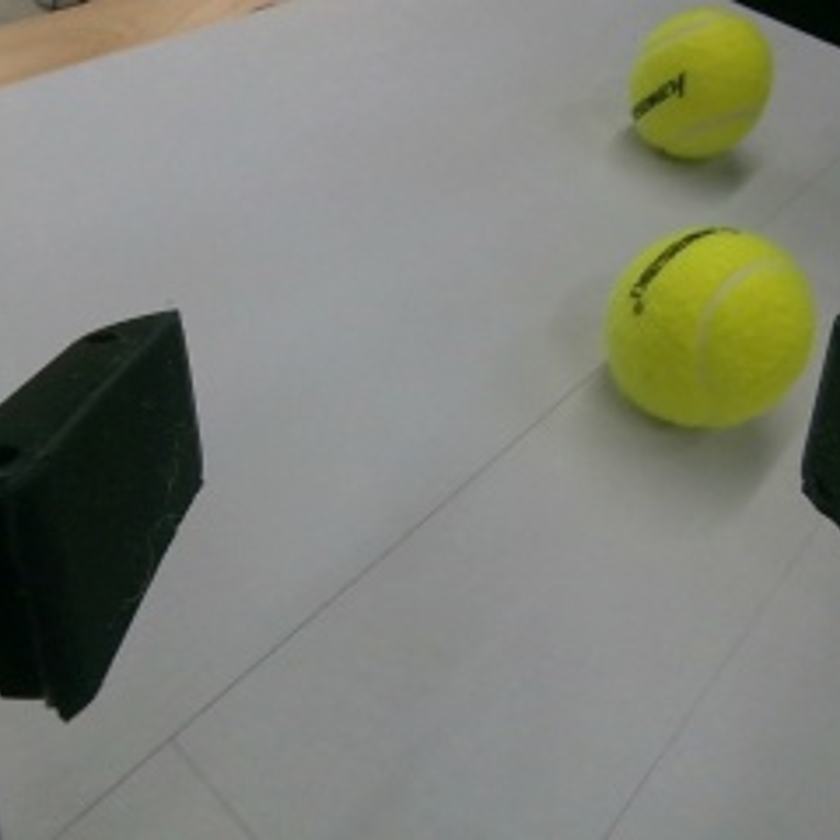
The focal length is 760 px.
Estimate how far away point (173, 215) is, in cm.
30.8
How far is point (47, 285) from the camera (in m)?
0.27
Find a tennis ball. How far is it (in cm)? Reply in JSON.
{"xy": [708, 323], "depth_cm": 22.5}
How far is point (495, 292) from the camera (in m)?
0.30
